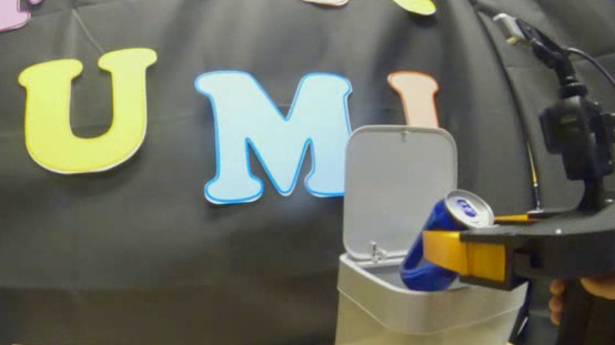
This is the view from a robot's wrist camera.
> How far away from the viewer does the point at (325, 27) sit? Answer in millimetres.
906
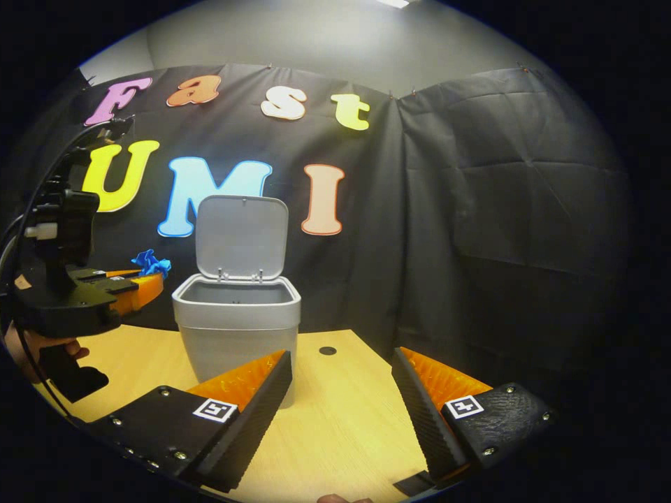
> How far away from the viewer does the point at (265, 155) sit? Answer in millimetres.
695
